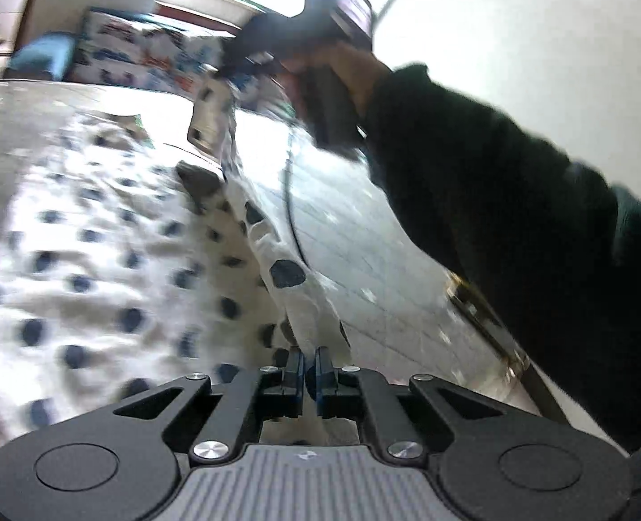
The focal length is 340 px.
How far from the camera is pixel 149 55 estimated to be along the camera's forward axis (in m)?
1.361

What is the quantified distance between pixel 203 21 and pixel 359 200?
79.10 inches

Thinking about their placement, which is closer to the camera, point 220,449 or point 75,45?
point 220,449

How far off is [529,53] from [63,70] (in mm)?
2867

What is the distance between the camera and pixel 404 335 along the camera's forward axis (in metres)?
0.381

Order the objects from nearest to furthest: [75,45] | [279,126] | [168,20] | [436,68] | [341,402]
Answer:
1. [341,402]
2. [279,126]
3. [75,45]
4. [168,20]
5. [436,68]

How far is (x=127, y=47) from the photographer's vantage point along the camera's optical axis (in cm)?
124.7

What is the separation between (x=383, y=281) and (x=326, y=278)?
10.3 cm

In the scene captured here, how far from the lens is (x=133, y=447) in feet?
0.174

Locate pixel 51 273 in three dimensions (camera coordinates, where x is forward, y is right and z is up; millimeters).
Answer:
(189, -200, -8)

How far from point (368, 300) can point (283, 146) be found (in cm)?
39.9

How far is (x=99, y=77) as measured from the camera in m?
1.164

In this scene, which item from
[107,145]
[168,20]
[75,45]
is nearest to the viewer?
[107,145]

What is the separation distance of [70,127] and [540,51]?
9.181ft

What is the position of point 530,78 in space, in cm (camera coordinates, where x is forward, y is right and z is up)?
(181.9, 154.9, 135.1)

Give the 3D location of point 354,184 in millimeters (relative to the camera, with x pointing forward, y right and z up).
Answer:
(687, 71, 160)

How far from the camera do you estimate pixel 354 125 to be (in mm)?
274

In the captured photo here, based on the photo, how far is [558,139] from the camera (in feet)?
5.632

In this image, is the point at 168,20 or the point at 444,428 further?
the point at 168,20

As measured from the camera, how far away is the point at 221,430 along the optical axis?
66 millimetres

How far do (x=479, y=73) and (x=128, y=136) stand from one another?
8.724 ft

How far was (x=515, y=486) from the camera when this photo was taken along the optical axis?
1.68 inches

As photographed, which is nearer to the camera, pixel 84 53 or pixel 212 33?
pixel 84 53
